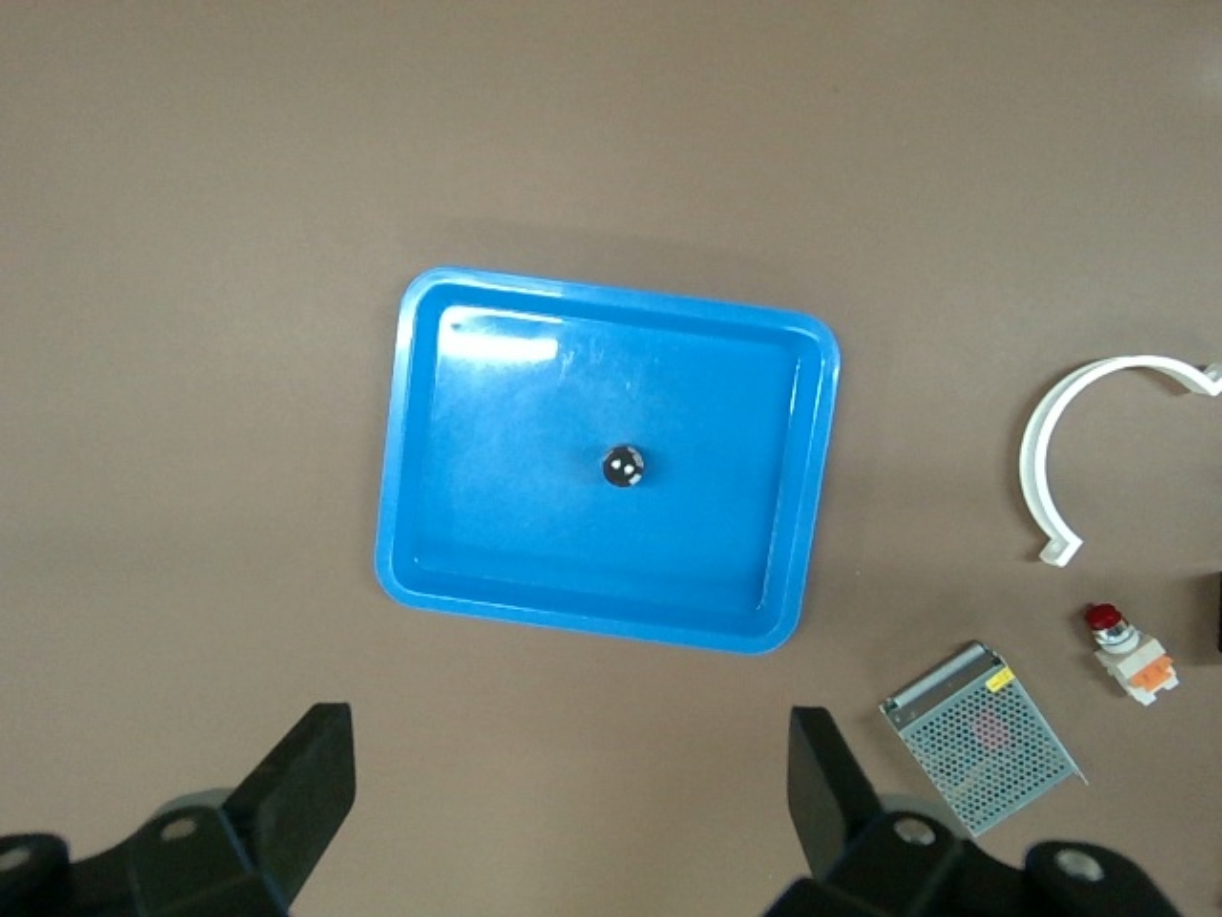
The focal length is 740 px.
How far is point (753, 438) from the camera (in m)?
0.591
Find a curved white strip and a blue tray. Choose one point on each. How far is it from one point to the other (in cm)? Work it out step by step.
Curved white strip: pixel (1062, 545), depth ≈ 57.7 cm
Blue tray: pixel (510, 520), depth ≈ 60.1 cm
Gap in the image plane ≈ 43.6 cm
Depth gap = 60.1 − 57.7 = 2.4 cm
Straight-line distance = √(gap in the image plane² + depth gap²) = √(43.6² + 2.4²) = 43.7 cm
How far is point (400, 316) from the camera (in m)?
0.562
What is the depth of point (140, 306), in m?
0.589
